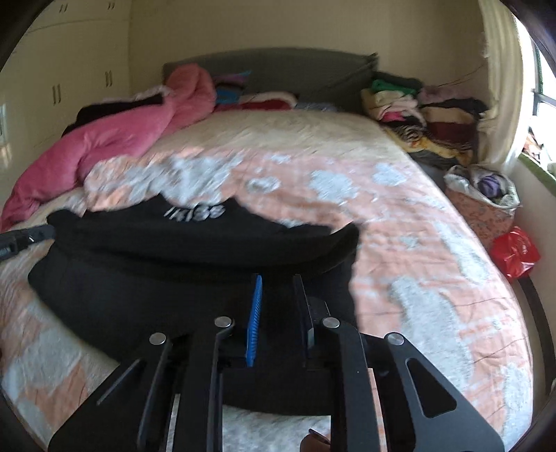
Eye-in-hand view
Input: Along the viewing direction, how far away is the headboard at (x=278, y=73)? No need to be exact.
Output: Roughly 149 cm from the viewpoint.
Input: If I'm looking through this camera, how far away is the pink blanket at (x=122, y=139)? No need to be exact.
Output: Depth: 54 cm.
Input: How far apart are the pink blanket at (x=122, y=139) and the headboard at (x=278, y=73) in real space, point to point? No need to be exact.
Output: It's about 151 cm.
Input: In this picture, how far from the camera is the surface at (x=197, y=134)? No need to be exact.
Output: Estimated at 82 cm.
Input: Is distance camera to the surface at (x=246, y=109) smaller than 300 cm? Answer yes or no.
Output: yes
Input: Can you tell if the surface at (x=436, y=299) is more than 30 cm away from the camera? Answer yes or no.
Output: no
